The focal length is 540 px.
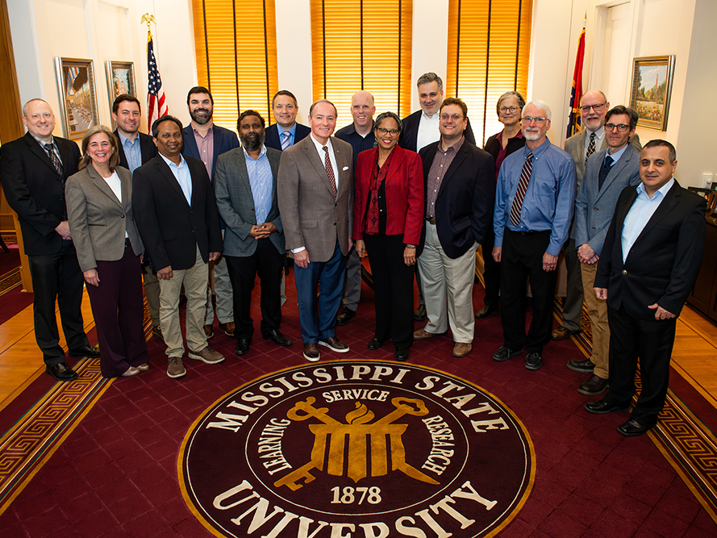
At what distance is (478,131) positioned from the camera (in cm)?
804

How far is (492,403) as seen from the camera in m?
3.93

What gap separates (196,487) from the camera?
3.09 meters

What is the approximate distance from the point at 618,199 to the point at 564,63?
188 inches

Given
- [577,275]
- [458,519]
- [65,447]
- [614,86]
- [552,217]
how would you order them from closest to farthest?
[458,519]
[65,447]
[552,217]
[577,275]
[614,86]

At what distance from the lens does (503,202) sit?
14.5 ft

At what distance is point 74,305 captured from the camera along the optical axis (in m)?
4.60

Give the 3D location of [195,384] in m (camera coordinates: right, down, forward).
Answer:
(-1.29, 0.91, 4.24)

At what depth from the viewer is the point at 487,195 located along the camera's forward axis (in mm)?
4339

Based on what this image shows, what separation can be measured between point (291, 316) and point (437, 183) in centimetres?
217

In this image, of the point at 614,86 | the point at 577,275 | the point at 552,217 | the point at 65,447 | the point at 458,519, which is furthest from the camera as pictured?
the point at 614,86

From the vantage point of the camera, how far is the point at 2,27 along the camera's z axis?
6.00 meters

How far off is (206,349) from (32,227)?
1674mm

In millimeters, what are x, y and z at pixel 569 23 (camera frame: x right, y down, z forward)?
(2947, -3432, 7490)

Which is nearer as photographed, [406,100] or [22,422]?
[22,422]

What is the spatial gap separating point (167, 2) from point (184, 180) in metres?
4.65

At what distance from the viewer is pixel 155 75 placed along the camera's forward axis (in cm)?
726

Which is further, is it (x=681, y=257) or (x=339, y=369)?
(x=339, y=369)

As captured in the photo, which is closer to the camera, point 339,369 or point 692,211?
point 692,211

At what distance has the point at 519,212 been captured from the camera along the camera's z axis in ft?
13.9

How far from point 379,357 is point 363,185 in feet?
4.89

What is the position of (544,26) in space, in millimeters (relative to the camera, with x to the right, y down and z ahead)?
(2602, -3405, 7506)

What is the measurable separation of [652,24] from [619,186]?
359 cm
